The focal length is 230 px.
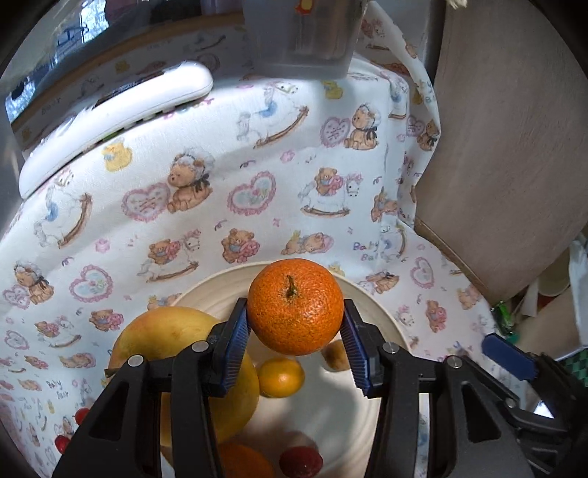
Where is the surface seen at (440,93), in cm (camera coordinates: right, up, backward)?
(14.2, 14.5, -14.4)

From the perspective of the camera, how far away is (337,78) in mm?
121

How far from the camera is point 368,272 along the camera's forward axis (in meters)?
0.22

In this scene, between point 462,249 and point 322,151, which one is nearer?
point 322,151

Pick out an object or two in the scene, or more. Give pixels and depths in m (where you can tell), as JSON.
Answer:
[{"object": "small orange fruit", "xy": [281, 377], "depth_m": 0.120}, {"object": "cream bowl", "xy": [375, 305], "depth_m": 0.155}, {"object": "teddy-bear tablecloth", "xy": [221, 177], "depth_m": 0.123}, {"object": "white remote", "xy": [110, 121]}, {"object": "large yellow fruit", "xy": [165, 338], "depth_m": 0.091}]

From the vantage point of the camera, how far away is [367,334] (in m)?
0.09

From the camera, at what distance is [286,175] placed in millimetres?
152

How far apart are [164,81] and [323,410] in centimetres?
22.0

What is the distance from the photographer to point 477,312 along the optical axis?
6.81 inches

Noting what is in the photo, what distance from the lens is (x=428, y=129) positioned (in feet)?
0.56

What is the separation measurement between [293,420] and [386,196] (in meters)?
0.23

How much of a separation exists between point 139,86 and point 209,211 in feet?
0.29

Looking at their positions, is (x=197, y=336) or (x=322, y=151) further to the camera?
(x=322, y=151)

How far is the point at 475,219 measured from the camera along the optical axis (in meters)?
0.18

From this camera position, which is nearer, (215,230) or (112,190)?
(112,190)

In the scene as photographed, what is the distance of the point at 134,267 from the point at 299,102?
0.15 m

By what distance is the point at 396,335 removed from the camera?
5.57 inches

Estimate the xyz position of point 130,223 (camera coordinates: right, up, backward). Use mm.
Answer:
(-91, 12, -103)
